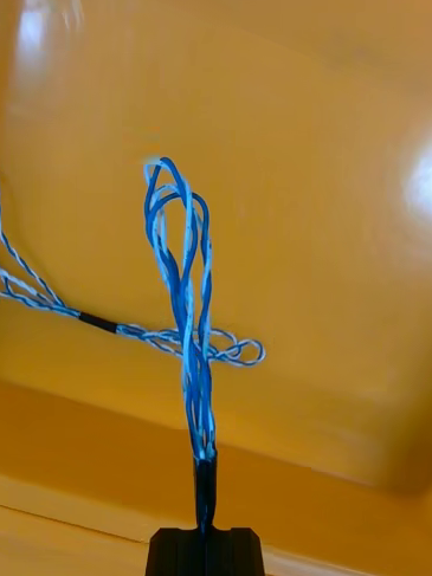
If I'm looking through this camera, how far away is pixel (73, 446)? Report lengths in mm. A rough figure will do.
216 millimeters or so.
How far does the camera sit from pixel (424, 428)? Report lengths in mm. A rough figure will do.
Estimated at 258 millimeters.
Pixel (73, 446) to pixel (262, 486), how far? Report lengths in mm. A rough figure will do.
Straight line: 98 millimeters.
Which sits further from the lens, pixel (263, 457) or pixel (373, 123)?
Pixel (263, 457) sits farther back.
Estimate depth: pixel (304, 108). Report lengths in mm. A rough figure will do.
Maybe 213 millimeters.
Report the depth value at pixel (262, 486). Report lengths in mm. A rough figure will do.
It's 237 millimeters away.
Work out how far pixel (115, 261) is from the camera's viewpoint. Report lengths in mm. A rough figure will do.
Close to 229 millimeters.
